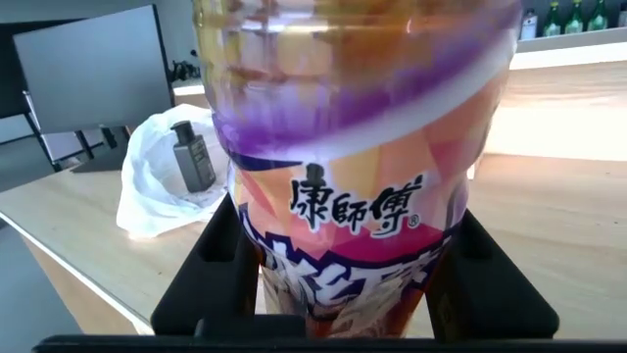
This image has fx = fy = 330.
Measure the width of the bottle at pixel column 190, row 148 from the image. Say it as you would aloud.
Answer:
six centimetres
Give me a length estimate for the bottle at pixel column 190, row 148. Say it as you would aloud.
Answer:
fourteen centimetres
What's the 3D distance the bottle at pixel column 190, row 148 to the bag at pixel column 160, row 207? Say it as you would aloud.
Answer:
twelve centimetres
